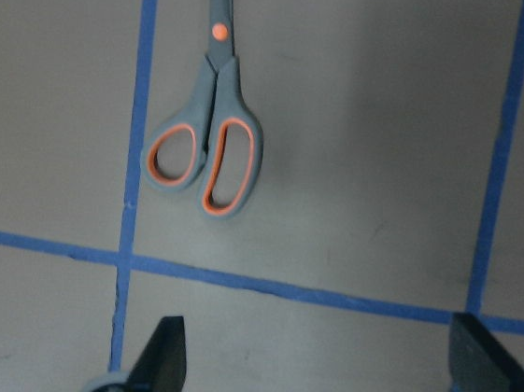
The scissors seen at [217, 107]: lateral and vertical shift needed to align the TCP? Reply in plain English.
5 cm left and 8 cm up, roughly.
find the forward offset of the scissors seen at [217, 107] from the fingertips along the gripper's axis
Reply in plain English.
That'd be 13 cm.
